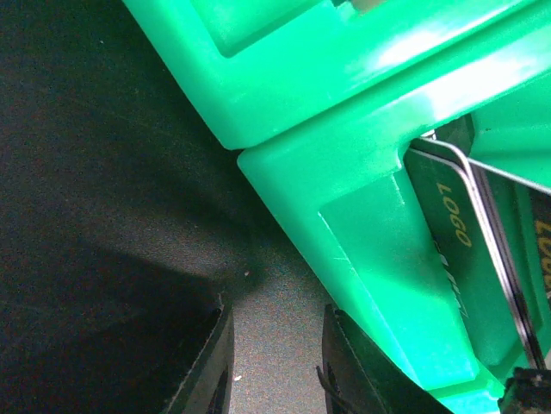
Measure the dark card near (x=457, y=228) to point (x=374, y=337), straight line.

43 mm.

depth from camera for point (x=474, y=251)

63 mm.

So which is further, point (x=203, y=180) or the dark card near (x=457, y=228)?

Point (x=203, y=180).

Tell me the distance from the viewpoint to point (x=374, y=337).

92 mm.

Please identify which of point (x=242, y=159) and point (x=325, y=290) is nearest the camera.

Point (x=242, y=159).

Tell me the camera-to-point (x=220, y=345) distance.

76 mm.

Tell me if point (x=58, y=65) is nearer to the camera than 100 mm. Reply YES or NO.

YES.

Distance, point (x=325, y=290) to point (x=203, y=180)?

64 mm.

